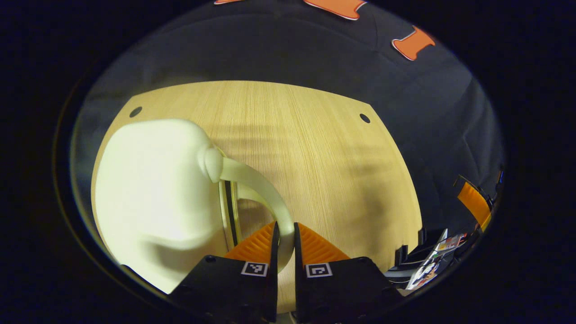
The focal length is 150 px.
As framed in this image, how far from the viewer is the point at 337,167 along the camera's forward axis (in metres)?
0.39

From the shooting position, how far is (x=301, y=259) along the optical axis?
81mm

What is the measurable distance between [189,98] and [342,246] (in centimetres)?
69.4

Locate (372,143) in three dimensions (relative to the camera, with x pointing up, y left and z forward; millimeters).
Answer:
(93, -332, 485)

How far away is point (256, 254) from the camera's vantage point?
84 mm

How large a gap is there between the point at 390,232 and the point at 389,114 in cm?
72.6

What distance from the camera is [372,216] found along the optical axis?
1.120 feet

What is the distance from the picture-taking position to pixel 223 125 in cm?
35.5

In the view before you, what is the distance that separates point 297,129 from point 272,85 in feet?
0.87

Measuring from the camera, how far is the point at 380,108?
2.004 feet

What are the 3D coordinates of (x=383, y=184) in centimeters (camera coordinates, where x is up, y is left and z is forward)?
(-7.5, -32.6, 40.7)

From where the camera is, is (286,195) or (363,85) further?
(363,85)

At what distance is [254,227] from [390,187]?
45.8 cm

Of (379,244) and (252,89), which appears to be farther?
(252,89)

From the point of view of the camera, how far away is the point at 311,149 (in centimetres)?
39.0

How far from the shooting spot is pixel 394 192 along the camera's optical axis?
405 mm

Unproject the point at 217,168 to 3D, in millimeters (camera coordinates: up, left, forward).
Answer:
(-4, 64, 122)

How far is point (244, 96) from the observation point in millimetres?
425

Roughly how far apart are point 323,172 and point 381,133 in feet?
1.39

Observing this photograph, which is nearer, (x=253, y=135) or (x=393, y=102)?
(x=253, y=135)

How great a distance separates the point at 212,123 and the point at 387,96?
760mm
